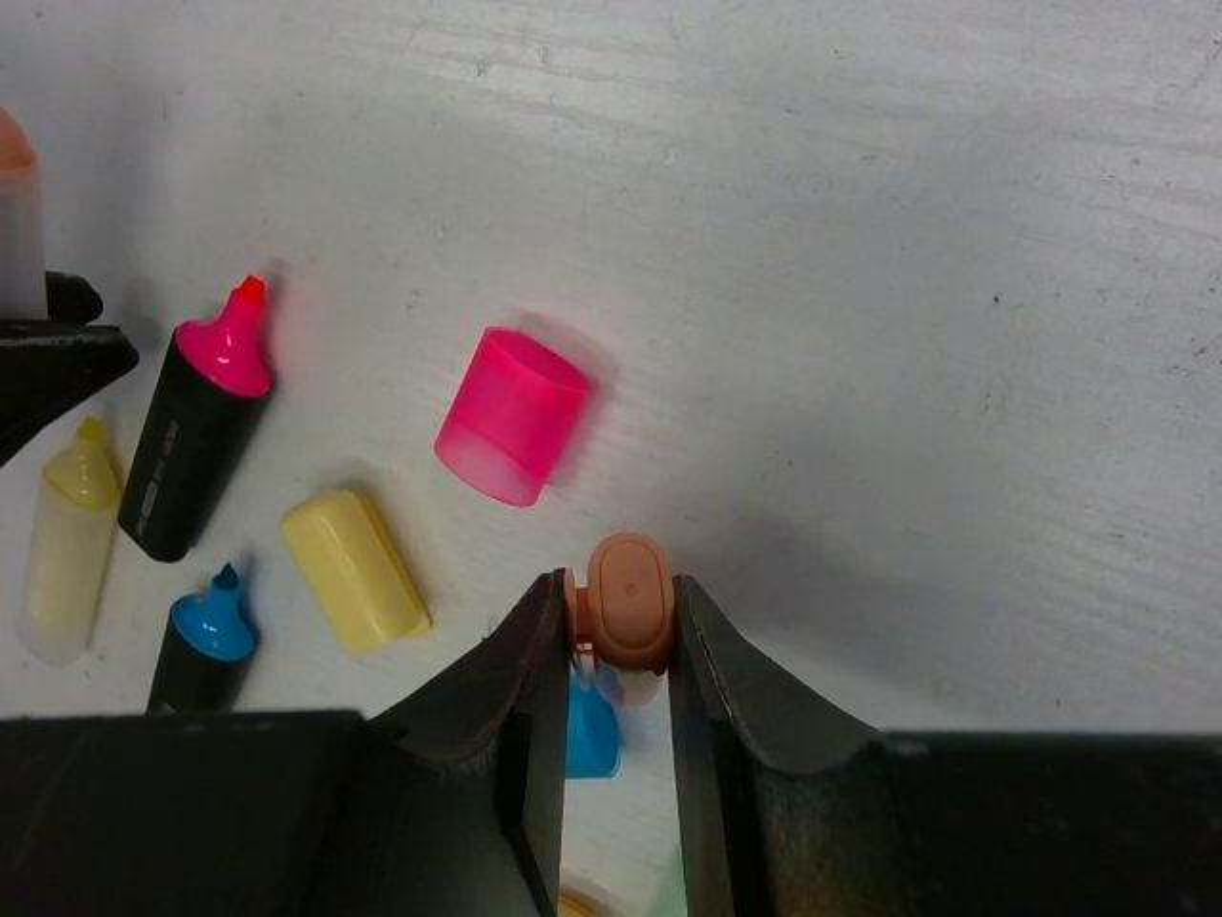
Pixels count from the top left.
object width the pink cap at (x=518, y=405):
25 mm
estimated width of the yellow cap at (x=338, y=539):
22 mm
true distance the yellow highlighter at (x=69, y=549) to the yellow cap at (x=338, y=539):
116 mm
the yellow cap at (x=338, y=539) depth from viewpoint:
181 mm
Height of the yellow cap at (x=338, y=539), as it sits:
17 mm
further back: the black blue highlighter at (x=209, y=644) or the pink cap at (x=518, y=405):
the black blue highlighter
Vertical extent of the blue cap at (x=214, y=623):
15 mm
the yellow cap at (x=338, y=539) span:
39 mm
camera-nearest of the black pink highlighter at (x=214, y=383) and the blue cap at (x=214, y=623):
the black pink highlighter
